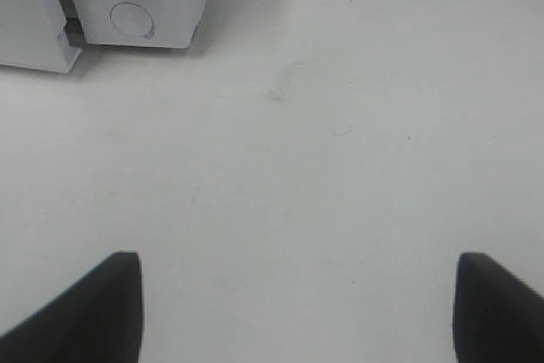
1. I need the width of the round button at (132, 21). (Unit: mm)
36 mm
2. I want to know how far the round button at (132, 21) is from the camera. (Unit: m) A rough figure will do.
0.50 m
